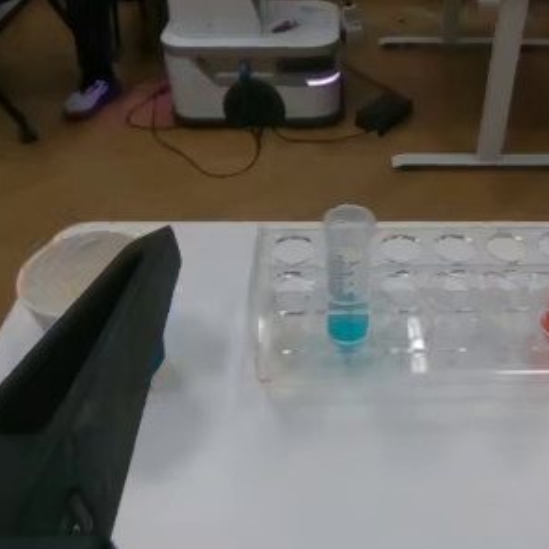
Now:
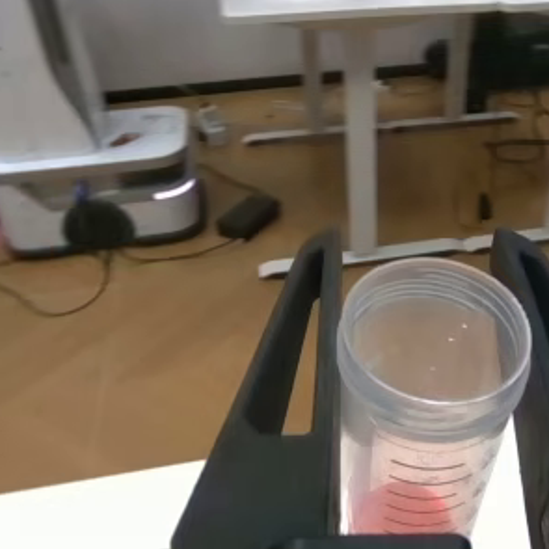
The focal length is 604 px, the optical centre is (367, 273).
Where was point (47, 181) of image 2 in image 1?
[217, 58]
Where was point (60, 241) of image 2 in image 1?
[221, 113]
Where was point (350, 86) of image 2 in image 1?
[505, 0]
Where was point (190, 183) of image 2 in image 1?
[337, 74]
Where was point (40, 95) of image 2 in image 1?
out of view
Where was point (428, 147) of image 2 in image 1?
out of view
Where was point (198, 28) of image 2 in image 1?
out of view
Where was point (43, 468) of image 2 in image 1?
hidden
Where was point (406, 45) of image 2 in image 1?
out of view
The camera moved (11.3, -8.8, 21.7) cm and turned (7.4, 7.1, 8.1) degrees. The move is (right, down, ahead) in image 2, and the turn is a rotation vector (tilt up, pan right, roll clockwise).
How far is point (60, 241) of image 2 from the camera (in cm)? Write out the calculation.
In image 1: (221, 113)
Lens distortion: small
Corrected for the turn = (221, 113) rotated by (-7.4, -7.1, -8.1) degrees = (127, 217)
Shift in x = 127 − 60 = 67 px
Pixels from centre = 127 − 367 = -240 px
Depth = (focal length × move right − pixels from centre × move ahead) / shift = (604 × 11.3 − (-240) × 21.7) / 67 = (6825.2 − (-5208)) / 67 = 12033.2 / 67 = 179.6 cm
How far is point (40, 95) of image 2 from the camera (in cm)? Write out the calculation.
In image 1: out of view, so can't triangulate
Depth by eye ≈ 158.9 cm
